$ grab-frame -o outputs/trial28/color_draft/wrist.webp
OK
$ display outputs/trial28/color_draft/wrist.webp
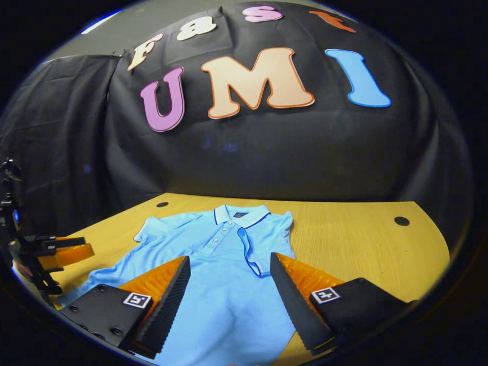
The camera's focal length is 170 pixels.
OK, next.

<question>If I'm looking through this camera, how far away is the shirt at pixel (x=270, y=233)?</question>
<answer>About 35.1 cm.</answer>
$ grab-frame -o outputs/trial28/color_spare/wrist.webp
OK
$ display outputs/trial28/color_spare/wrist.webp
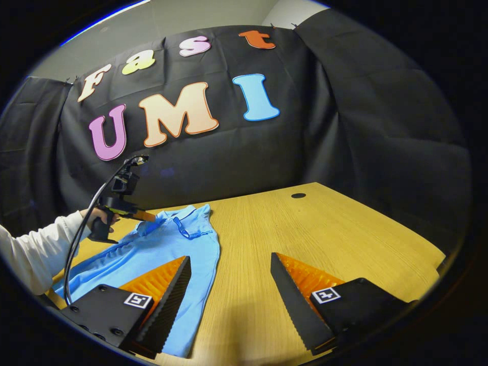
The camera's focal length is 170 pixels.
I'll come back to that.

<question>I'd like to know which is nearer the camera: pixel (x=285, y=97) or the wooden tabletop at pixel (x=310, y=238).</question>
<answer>The wooden tabletop at pixel (x=310, y=238).</answer>
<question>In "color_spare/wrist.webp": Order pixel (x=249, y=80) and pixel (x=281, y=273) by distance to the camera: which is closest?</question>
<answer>Pixel (x=281, y=273).</answer>
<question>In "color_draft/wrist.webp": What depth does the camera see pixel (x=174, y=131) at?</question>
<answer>About 58.9 cm.</answer>
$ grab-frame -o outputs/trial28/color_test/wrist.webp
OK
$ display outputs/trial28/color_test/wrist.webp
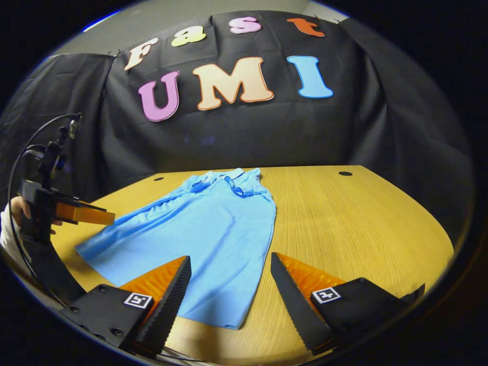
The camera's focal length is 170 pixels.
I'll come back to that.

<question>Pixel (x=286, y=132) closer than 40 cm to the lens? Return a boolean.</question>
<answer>False</answer>
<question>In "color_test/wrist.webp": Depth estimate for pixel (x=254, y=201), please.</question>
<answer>About 39.6 cm.</answer>
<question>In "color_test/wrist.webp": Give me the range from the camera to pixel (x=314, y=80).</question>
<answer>About 55.8 cm.</answer>
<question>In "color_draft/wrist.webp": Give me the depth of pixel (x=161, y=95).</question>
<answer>About 54.1 cm.</answer>
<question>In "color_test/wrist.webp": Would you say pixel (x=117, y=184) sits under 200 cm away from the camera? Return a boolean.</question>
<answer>True</answer>
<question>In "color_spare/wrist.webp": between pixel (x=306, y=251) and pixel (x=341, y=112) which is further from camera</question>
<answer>Pixel (x=341, y=112).</answer>
